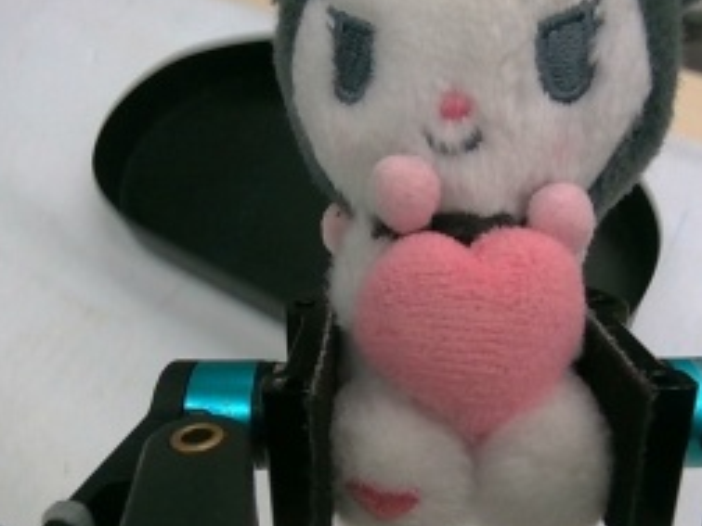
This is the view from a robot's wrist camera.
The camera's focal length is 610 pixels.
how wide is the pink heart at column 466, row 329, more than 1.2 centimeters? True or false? True.
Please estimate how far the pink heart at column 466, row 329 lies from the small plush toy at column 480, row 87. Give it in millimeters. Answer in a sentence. The real-world distance between the pink heart at column 466, row 329 and the small plush toy at column 480, row 87 is approximately 30 millimeters.
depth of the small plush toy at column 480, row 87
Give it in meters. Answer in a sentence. The depth of the small plush toy at column 480, row 87 is 0.07 meters.
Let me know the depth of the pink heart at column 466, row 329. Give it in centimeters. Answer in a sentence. The pink heart at column 466, row 329 sits 7 centimeters from the camera.
